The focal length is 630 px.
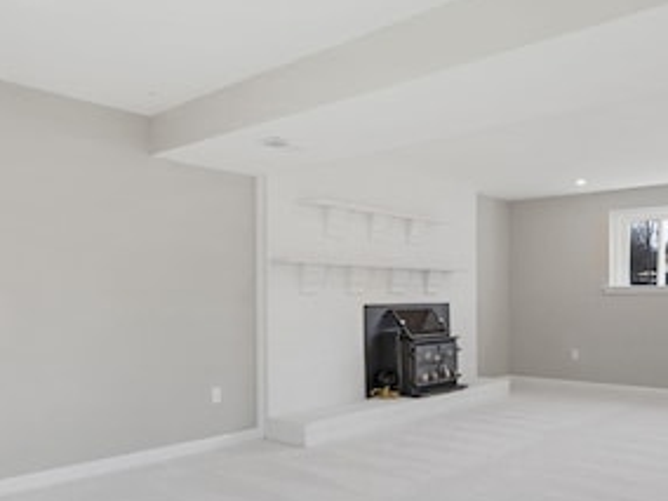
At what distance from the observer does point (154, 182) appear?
15.4ft

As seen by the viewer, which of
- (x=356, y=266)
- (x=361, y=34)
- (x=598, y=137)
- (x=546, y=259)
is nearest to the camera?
(x=361, y=34)

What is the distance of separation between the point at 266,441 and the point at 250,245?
1.53 metres

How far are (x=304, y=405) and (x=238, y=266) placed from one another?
1271 mm

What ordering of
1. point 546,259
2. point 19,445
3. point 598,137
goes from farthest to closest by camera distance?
point 546,259, point 598,137, point 19,445

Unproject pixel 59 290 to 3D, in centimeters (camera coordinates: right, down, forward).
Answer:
(-164, 27, 421)

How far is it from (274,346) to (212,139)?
1.76 m

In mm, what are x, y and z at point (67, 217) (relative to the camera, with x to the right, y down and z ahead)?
(-1614, -177, 4282)

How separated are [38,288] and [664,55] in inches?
144

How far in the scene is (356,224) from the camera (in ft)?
19.3

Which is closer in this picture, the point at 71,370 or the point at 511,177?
the point at 71,370

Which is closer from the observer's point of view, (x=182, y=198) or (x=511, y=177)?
(x=182, y=198)

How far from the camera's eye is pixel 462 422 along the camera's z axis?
5329 millimetres

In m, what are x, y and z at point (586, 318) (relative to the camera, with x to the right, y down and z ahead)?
(3.04, 0.83, 7.15)

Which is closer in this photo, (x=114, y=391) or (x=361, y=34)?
(x=361, y=34)

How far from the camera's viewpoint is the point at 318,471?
13.0 ft

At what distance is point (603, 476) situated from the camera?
354 centimetres

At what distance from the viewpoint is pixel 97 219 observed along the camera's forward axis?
4.41m

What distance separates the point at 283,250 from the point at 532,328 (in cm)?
388

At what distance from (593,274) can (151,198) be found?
5021 mm

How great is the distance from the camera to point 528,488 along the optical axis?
11.2ft

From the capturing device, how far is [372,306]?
5.98 m

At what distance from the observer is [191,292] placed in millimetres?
4810
